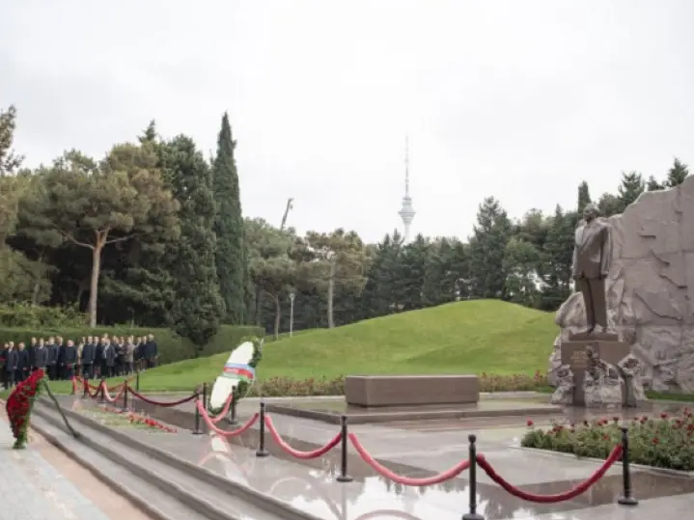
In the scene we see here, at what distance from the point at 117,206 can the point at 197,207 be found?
5.57m

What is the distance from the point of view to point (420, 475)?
8621 millimetres

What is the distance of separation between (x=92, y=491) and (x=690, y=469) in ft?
25.3

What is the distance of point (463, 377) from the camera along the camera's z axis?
17286 mm

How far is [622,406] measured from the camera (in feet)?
56.6

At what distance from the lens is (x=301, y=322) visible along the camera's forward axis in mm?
78223

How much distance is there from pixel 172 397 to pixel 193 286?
889 inches

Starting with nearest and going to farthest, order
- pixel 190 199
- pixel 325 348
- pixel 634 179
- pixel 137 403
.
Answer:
pixel 137 403, pixel 325 348, pixel 190 199, pixel 634 179

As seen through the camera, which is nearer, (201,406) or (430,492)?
(430,492)

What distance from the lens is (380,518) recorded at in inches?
254

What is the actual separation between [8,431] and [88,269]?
106 feet

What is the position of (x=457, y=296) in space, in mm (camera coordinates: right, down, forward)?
(11949, 4020, 74838)

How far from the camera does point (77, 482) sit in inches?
369

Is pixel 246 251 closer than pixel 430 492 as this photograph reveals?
No

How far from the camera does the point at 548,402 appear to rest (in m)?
18.7

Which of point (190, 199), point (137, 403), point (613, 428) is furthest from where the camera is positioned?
point (190, 199)

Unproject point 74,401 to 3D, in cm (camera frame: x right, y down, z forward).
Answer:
(-784, 409, 1911)

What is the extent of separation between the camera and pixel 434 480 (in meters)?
6.73

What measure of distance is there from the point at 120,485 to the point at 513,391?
17.1 m

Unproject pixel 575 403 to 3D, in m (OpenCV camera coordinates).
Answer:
(5.84, 3.69, 17.73)

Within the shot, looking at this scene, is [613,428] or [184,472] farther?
[613,428]

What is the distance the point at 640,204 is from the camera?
24.2 m

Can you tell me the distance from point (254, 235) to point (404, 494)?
6711cm
